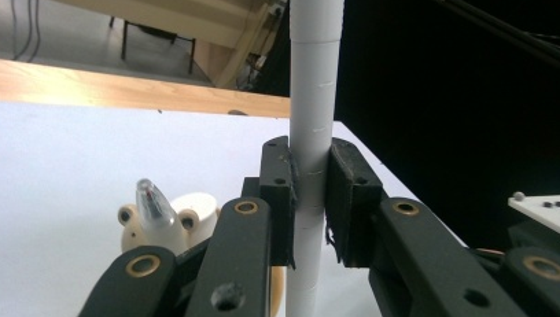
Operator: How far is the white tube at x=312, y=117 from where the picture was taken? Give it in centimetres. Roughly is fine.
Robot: 9
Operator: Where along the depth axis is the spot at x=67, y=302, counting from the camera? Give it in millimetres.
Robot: 172
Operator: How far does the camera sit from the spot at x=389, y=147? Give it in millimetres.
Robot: 1171
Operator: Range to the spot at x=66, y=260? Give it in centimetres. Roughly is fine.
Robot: 19
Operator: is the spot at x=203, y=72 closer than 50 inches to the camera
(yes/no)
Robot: no
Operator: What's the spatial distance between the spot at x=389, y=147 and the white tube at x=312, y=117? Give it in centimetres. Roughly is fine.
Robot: 116
